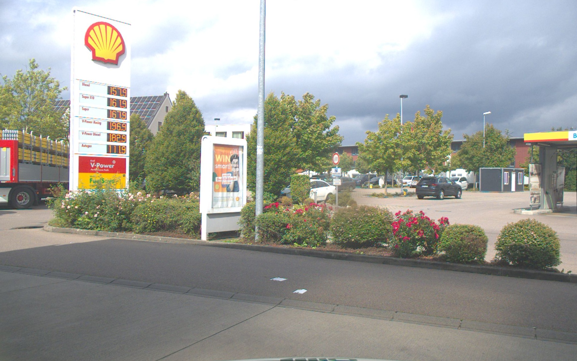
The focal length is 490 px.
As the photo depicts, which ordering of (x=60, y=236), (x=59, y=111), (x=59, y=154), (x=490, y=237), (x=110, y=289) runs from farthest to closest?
(x=59, y=111)
(x=59, y=154)
(x=60, y=236)
(x=490, y=237)
(x=110, y=289)

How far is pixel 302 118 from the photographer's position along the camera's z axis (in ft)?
101

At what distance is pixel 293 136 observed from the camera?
2974cm

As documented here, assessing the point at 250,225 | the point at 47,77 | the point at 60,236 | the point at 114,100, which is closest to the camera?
the point at 250,225

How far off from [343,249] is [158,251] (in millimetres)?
4116

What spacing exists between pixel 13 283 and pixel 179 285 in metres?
2.69

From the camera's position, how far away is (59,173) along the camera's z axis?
94.6ft

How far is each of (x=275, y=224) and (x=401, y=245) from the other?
3289mm

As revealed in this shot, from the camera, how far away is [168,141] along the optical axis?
108 feet

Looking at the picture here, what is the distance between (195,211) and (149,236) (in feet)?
4.92

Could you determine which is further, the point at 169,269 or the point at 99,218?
the point at 99,218

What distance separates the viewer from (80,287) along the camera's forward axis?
7.36 meters

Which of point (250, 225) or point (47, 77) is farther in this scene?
point (47, 77)

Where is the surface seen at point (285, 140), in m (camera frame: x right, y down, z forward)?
(-0.45, -1.94, 26.51)

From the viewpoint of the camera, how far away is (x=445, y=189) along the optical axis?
3619cm

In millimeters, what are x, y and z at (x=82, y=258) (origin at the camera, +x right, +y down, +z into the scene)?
(-4278, 1559, 9843)

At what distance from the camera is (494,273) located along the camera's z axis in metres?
8.29

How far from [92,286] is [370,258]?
504 cm

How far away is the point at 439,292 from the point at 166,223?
349 inches

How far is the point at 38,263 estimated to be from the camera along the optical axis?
30.4 feet

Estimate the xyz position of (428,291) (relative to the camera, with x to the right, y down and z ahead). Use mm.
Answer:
(1879, 1512, 6760)

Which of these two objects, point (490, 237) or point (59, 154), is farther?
point (59, 154)

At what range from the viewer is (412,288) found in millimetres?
7073
